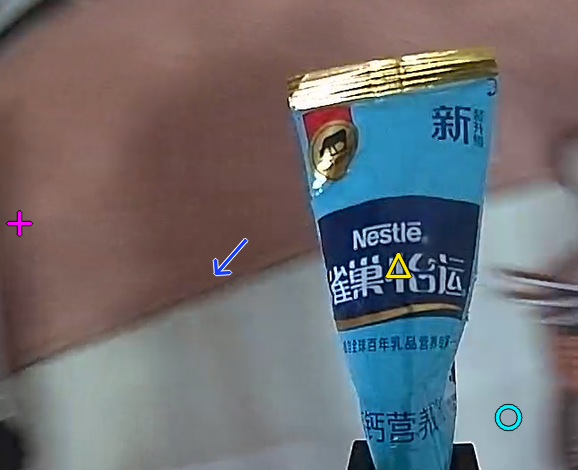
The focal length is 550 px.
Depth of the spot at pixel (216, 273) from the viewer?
26.6 cm
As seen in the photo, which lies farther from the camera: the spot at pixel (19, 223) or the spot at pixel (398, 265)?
the spot at pixel (19, 223)
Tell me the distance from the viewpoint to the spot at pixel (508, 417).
20.0 cm
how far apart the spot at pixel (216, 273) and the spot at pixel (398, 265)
18.1 cm
